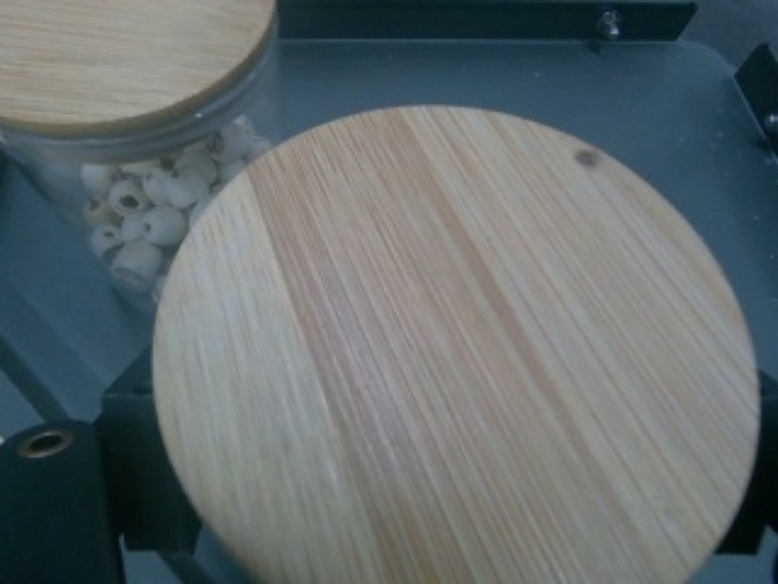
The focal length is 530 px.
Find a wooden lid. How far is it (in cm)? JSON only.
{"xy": [455, 383], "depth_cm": 6.3}
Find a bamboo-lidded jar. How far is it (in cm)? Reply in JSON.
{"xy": [115, 91], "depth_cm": 8.7}
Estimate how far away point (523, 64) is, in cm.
21.8
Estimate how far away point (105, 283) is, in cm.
16.4
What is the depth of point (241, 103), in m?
0.098
